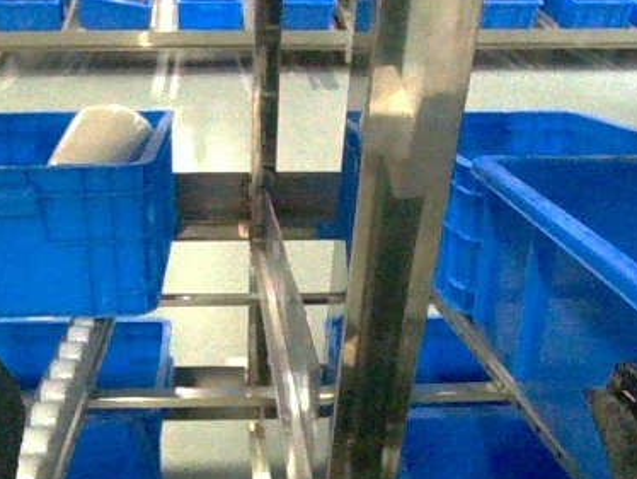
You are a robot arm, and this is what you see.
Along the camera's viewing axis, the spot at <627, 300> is 0.445 m out.
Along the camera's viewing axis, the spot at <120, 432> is 0.955 m out.
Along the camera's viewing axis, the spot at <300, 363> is 0.652 m out.
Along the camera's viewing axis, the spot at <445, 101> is 0.265 m out.
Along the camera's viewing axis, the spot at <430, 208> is 0.287 m out.
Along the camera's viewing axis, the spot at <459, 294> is 0.735 m out.
